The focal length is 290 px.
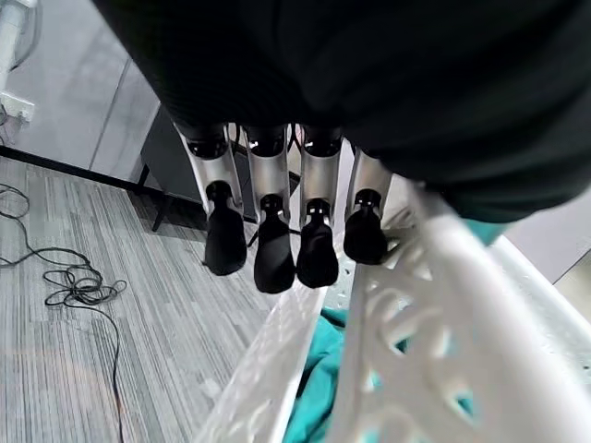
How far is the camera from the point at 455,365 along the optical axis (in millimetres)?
63

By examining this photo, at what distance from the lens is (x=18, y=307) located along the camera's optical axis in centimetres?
75.1

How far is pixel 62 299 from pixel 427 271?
105.7 cm

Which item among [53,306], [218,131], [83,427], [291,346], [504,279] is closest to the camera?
[504,279]

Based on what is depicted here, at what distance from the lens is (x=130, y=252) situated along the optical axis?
3.576 ft

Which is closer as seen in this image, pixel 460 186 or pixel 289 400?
pixel 460 186

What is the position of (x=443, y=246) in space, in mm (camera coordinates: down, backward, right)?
(2, -74, 37)

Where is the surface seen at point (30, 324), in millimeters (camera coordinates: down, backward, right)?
(217, -735, -693)

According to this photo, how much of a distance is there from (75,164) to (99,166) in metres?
0.099

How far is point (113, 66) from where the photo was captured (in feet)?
4.181

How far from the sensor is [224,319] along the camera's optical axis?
1086 millimetres

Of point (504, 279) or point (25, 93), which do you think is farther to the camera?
point (25, 93)

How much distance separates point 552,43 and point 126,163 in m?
1.829

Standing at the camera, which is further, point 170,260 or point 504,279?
point 170,260

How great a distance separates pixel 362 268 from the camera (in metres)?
0.106

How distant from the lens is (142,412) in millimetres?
716

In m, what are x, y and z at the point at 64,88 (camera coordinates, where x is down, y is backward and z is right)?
(-0.659, -1.233, -1.021)

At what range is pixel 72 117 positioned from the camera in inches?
51.54

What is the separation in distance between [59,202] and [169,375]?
79.7 centimetres

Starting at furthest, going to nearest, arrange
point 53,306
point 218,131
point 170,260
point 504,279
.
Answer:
point 170,260, point 53,306, point 218,131, point 504,279

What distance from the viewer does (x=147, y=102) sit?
1424 mm

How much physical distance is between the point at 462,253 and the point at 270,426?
0.283 feet

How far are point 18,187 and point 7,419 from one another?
2.769ft
